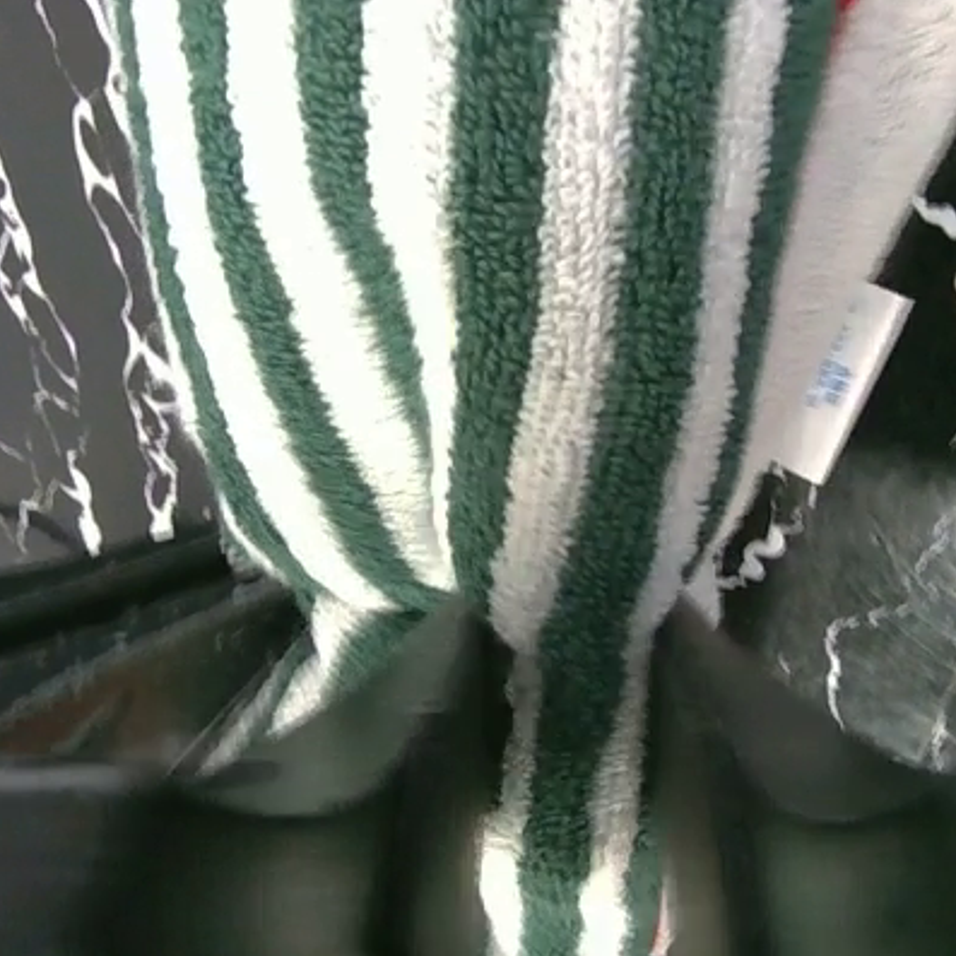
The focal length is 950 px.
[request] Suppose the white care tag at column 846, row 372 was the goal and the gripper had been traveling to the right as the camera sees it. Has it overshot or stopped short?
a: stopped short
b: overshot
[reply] a
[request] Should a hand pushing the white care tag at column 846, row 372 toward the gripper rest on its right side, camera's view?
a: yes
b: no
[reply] a
